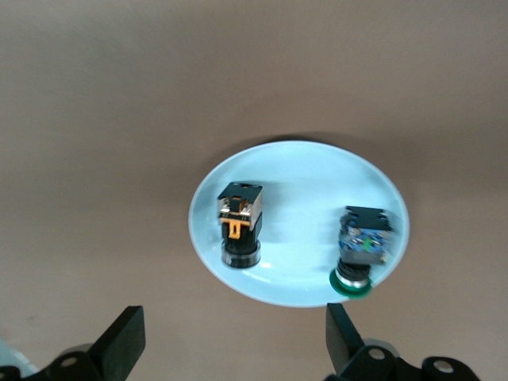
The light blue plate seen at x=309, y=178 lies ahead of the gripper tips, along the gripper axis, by 9cm.
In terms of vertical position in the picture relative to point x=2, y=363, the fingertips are further up.
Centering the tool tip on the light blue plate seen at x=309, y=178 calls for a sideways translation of 5cm to the right.
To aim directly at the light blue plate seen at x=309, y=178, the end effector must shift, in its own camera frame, up.
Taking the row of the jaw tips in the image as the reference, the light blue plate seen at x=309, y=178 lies above it.
